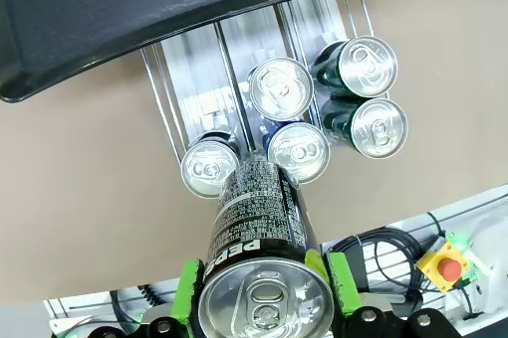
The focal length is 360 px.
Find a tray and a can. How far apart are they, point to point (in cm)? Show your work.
Tray: pixel (77, 2), depth: about 25.0 cm
Can: pixel (281, 84), depth: about 28.1 cm
Difference in the image plane: about 17.9 cm
Depth difference = 28.1 - 25.0 = 3.1 cm
Total distance = sqrt(difference in the image plane^2 + depth difference^2) = sqrt(17.9^2 + 3.1^2) = 18.2 cm
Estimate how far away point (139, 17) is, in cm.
25.6
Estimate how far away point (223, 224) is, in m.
0.157
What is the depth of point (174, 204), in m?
0.455
